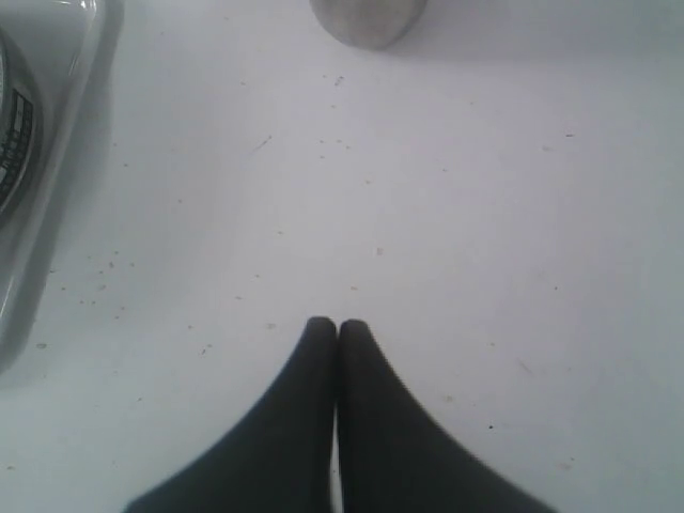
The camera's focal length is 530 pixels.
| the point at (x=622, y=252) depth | 11.4 inches |
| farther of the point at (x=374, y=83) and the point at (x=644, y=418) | the point at (x=374, y=83) |
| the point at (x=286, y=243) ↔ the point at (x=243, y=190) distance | 1.7 inches |
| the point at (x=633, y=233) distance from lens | 11.5 inches |
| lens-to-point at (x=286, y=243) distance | 11.9 inches |
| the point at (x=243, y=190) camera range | 12.3 inches |
